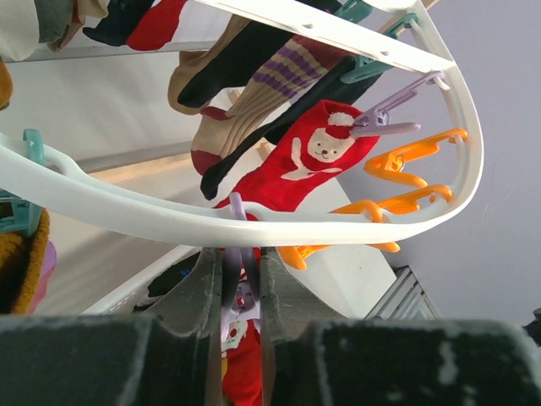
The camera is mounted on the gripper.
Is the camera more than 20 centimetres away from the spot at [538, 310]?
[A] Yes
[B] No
[A]
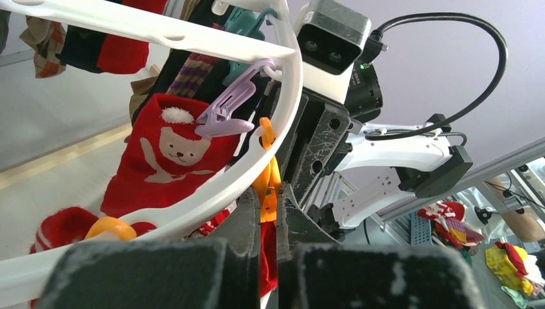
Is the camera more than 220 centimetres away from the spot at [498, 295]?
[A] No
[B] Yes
[B]
